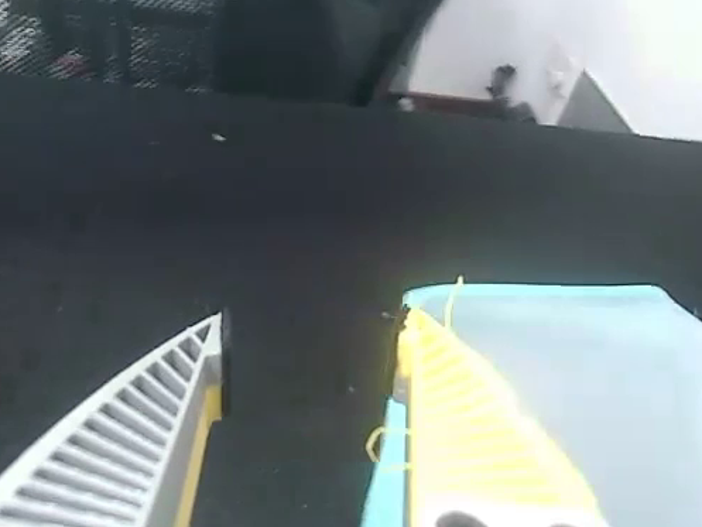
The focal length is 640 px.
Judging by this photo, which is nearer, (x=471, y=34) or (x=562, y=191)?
(x=562, y=191)

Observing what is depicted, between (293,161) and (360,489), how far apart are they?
224 millimetres

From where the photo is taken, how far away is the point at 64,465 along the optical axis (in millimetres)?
86

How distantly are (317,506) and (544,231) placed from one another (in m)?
0.230

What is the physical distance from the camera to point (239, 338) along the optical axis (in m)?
0.311

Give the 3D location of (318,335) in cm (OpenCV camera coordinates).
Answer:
(-1.6, 3.6, 32.1)

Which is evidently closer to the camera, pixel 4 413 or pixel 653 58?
pixel 4 413

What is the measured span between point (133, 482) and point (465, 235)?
1.071ft

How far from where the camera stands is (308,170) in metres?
0.415

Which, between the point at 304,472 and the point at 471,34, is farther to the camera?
the point at 471,34

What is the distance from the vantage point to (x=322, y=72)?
1.761ft

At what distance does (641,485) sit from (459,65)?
163.4 centimetres

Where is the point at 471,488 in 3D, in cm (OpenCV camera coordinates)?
(1.6, 2.9, 8.8)

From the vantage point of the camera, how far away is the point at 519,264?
0.383 meters

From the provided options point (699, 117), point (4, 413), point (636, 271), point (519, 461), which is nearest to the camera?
point (519, 461)

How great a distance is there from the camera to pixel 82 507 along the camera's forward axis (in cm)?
7.9

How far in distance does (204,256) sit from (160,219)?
0.039 meters

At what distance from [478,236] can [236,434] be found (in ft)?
0.636

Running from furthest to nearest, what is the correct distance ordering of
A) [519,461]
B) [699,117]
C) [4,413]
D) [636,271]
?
[699,117] > [636,271] > [4,413] > [519,461]

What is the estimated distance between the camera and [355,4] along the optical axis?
49.1 centimetres

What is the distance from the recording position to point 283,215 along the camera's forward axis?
0.380 m

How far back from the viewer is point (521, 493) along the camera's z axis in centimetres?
8.7

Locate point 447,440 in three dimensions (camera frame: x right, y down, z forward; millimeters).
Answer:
(14, 26, 98)
